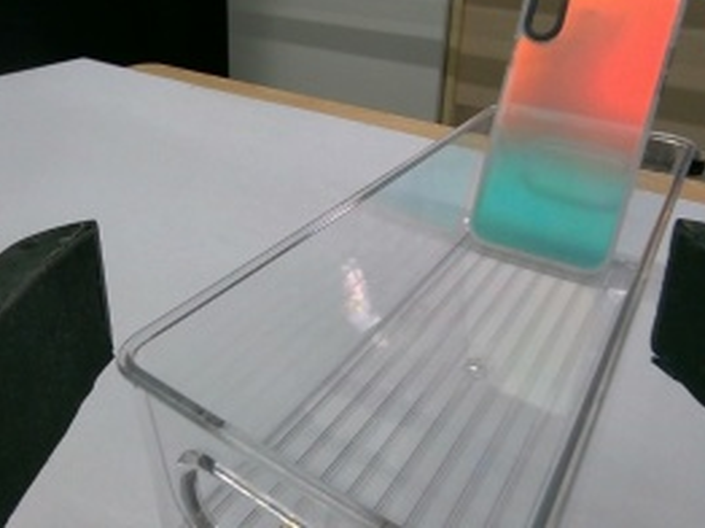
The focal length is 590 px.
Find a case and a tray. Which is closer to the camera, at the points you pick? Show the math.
Case: pixel (574, 117), depth ≈ 29.2 cm
Tray: pixel (300, 273), depth ≈ 19.3 cm
Compare the depths: 19.3 < 29.2
Closer to the camera: tray
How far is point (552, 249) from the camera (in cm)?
29.8
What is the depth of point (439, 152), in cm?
26.7
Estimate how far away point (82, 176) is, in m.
0.401
